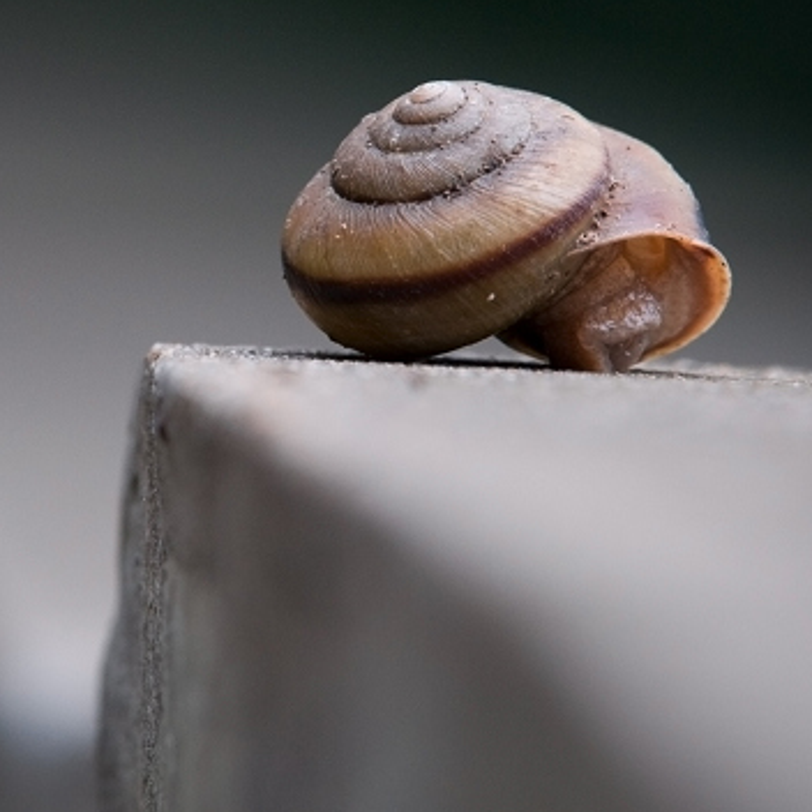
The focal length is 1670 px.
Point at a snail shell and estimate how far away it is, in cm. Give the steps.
Position in the image: (499, 234)
Edge pixels: (291, 211), (725, 261)
Apparent size = √((725 - 291)² + (261 - 211)²) = 437 px
Physical size ≈ 2.7 cm
Depth = focal length × physical size / apparent size = 1670 × 2.7 / 437 = 10.3 cm
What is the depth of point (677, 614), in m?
0.051
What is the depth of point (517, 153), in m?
0.103
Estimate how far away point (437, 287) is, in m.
0.100
